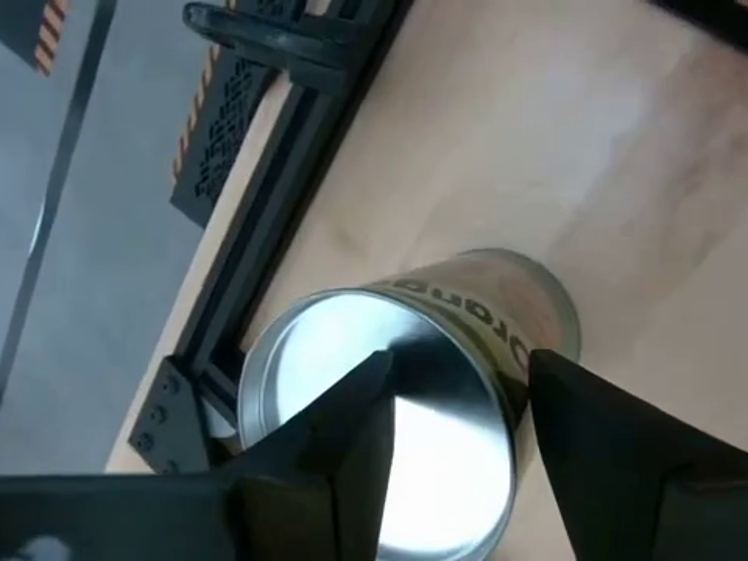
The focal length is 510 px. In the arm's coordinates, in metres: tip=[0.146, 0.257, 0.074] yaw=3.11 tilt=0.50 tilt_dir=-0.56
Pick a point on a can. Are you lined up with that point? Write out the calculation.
Can: at (477, 309)
Going straight down, the gripper lands at: (461, 374)
Error right in the image ≈ 0.000 m
Error up in the image ≈ 0.012 m
Image right, in the arm's axes = (cos(yaw), sin(yaw)) = (cos(3.11), sin(3.11)) = (-1.000, 0.032)
Image up, in the arm's axes = (-sin(yaw), cos(yaw)) = (-0.032, -1.000)
Move = error right × image right + error up × image up = 0.000 × (-1.000, 0.032) + 0.012 × (-0.032, -1.000) = (0.000, -0.012) m
Target = tip + move = (0.146, 0.257) + (0.000, -0.012) = (0.146, 0.245) m
Length of the move = √(0.000² + (-0.012)²) = 0.012 m
Lined up (within 0.02 m)? 0.012 < 0.02, so yes
